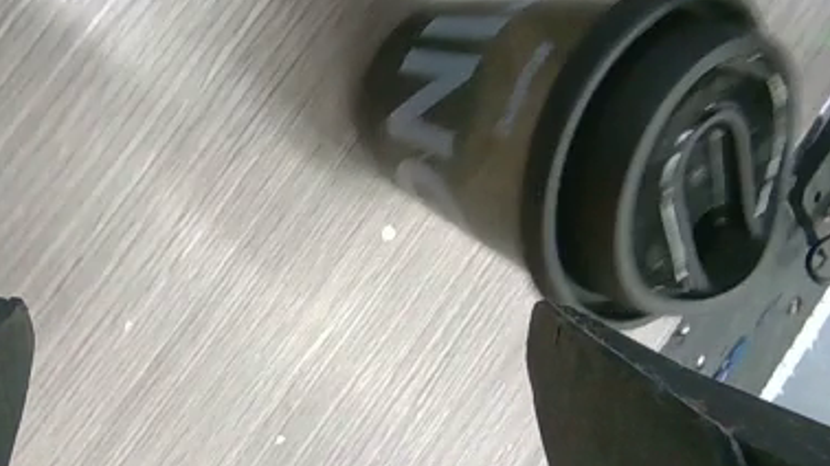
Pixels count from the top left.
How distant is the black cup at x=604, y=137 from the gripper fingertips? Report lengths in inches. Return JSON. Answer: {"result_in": 3.5}
